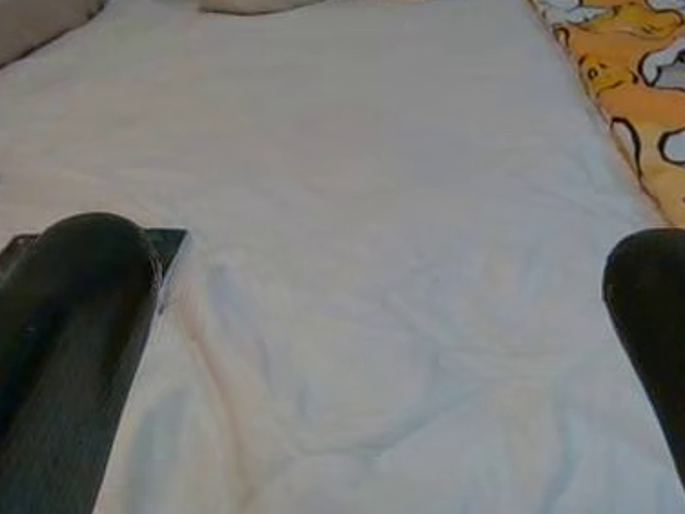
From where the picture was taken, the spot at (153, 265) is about 4.0 inches away.
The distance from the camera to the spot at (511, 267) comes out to 19.5 inches.
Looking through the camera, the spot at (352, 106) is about 30.8 inches away.
